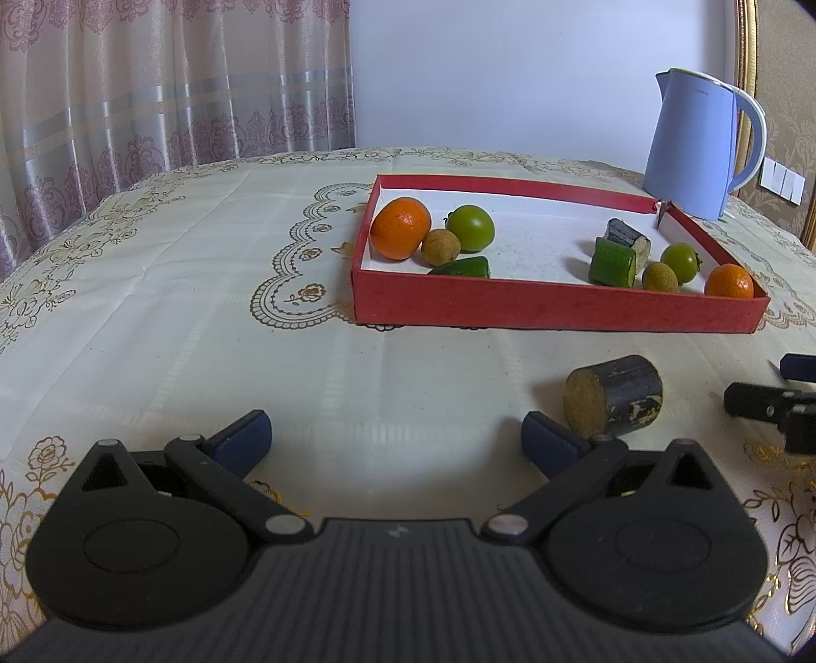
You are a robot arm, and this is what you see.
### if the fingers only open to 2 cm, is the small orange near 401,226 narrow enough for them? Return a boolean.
false

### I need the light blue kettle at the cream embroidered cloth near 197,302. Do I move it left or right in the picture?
left

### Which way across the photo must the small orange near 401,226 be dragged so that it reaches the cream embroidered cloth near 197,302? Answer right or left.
left

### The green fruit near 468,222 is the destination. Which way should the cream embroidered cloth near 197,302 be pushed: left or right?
right

